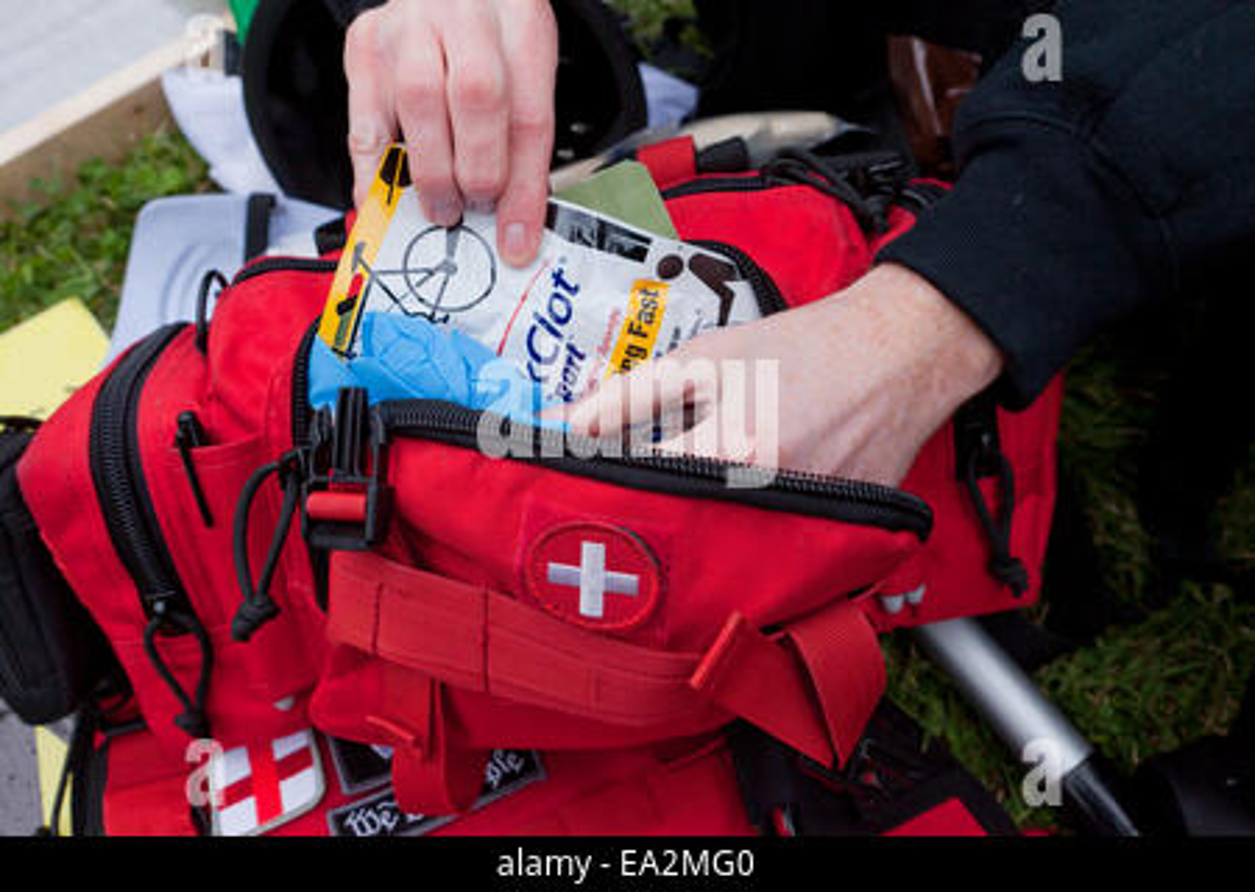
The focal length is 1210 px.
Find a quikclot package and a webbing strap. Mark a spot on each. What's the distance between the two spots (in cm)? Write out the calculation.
Quikclot package: at (545, 299), depth ≈ 49.5 cm
Webbing strap: at (612, 670), depth ≈ 47.3 cm
Gap in the image plane ≈ 15.0 cm
Depth gap = 49.5 - 47.3 = 2.2 cm
Total distance = √(gap in the image plane² + depth gap²) = √(15.0² + 2.2²) = 15.2 cm
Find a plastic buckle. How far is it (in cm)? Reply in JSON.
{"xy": [347, 478], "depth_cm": 46.2}
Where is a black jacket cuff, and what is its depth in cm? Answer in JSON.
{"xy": [1036, 246], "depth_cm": 47.7}
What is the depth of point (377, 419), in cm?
46.3
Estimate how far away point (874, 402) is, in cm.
48.0
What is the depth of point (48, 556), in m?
0.55
